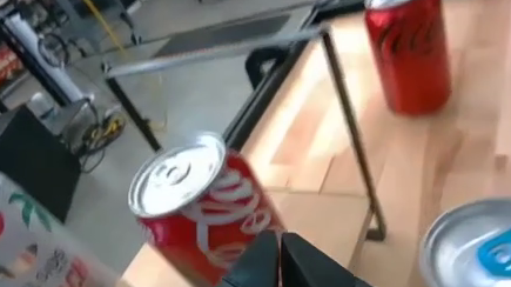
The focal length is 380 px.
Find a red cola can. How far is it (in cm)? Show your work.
Location: (403, 0)
Opposite edges: (372, 48), (445, 39)
Size in pixels = √((445 − 372)² + (48 − 39)²) = 74 px
Physical size ≈ 6.3 cm
Depth = focal length × physical size ÷ size in pixels = 380 × 6.3 ÷ 74 = 32.4 cm
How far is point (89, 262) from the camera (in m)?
0.25
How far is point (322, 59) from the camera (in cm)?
55.1
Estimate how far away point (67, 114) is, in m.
3.01
